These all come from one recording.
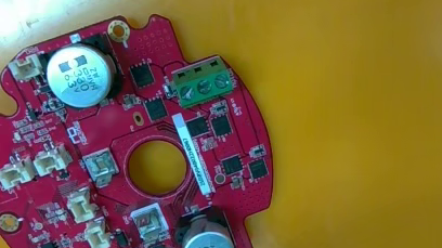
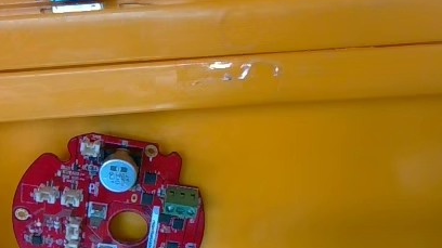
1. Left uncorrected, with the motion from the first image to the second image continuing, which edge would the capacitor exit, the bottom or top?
bottom
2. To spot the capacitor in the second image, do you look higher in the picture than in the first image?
no
